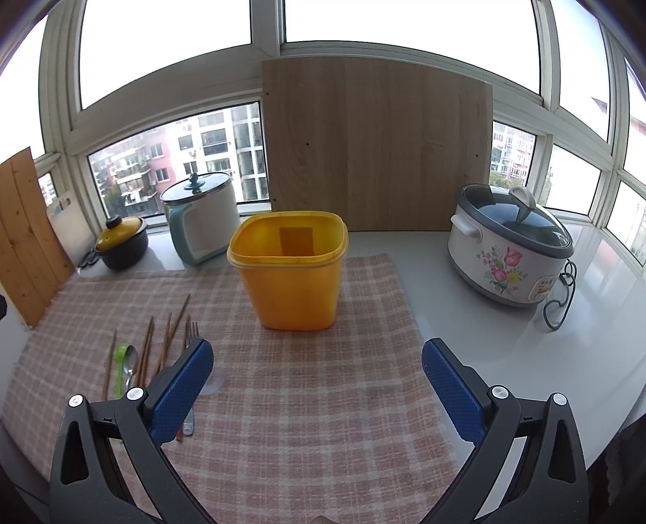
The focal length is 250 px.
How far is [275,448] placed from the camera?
224 mm

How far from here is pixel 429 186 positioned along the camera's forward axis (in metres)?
0.52

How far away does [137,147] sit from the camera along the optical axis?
1.730ft

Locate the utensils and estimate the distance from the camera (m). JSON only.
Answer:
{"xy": [145, 349], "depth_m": 0.320}

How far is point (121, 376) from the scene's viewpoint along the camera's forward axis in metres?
0.27

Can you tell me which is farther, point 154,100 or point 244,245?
point 154,100

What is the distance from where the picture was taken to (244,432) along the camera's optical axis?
23.7cm

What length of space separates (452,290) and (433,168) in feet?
0.93

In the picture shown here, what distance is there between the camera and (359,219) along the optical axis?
564 millimetres

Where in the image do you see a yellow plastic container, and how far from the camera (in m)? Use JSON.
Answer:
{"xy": [291, 270], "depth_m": 0.271}

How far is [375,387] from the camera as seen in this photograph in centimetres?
28.1

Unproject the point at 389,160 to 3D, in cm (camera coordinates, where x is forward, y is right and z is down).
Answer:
(49.2, 15.5, -23.6)

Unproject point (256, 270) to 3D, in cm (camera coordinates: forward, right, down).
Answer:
(27.5, -7.0, 0.2)

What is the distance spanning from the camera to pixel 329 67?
0.39 meters

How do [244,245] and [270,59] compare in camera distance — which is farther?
[270,59]

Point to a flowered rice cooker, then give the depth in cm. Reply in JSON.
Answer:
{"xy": [511, 258], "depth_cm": 30.2}

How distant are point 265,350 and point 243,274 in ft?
0.39

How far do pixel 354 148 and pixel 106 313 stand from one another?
2.089ft

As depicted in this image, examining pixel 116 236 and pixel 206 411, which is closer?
pixel 206 411

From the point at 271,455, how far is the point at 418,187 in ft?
1.89
